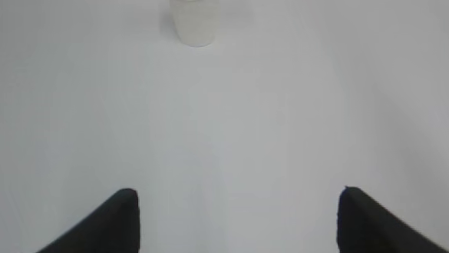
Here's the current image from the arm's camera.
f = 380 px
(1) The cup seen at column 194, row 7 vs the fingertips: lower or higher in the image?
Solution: In the image, the cup seen at column 194, row 7 appears higher than the fingertips.
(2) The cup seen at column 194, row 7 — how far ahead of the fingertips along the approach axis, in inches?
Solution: That'd be 15.2 in.
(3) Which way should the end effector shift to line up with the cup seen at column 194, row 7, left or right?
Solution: The cup seen at column 194, row 7? left.
